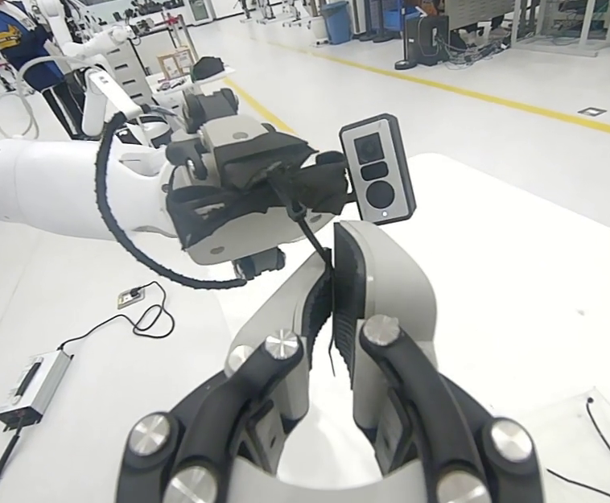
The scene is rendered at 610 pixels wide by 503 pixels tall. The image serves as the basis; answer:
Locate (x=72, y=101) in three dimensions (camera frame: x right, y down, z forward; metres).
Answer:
(-1.752, -1.147, 2.831)

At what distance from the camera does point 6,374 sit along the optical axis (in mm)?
1553

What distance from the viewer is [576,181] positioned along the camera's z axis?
1.691 m

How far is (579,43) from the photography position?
292.4 cm

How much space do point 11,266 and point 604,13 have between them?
4919mm

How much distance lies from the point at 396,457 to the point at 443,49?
4203 millimetres

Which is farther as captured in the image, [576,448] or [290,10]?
[290,10]

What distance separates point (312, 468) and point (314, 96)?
362.9 cm

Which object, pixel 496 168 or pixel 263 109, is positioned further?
pixel 263 109

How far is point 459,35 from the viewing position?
349.0cm

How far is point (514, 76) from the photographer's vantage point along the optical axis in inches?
112.45

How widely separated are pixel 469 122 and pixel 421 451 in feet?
9.164

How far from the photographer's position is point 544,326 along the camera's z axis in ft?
1.418

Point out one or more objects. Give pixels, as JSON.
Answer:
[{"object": "clear sheet", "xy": [591, 457]}, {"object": "black zip tie", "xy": [312, 241]}]

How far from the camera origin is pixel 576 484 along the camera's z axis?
0.309m

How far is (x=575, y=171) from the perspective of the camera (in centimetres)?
174.5

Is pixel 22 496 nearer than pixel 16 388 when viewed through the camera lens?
Yes

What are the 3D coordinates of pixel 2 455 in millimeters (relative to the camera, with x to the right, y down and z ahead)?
(-973, 661, 1255)
